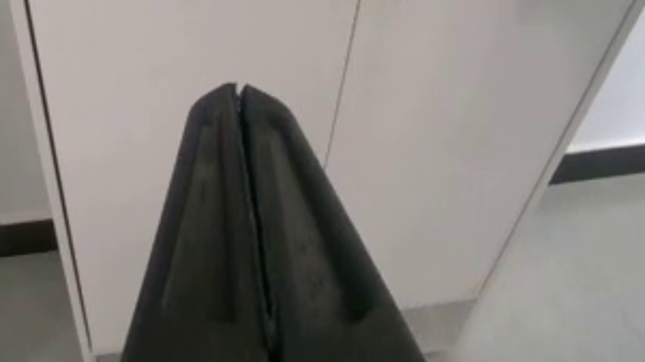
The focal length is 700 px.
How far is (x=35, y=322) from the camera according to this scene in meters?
1.005

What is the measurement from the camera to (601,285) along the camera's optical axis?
1.226 metres

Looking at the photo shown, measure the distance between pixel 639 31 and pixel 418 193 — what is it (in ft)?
1.889

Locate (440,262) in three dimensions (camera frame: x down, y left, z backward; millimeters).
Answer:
(98, -137, -912)

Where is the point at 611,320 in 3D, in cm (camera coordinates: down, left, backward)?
(20.9, -42.7, -119.1)

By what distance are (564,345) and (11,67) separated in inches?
34.96

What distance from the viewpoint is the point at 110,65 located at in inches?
20.26

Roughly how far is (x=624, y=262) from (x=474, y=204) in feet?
1.785

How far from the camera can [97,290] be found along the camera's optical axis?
73.4 centimetres

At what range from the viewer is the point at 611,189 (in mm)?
1353

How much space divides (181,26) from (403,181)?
1.066 ft

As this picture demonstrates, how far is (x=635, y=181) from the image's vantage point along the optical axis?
4.505 ft

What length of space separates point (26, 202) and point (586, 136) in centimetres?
95.0

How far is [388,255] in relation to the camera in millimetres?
857

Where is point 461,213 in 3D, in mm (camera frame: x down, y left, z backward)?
(35, -149, -836)

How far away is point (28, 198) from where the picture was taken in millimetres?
1013

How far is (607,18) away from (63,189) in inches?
19.47

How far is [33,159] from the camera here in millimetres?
945
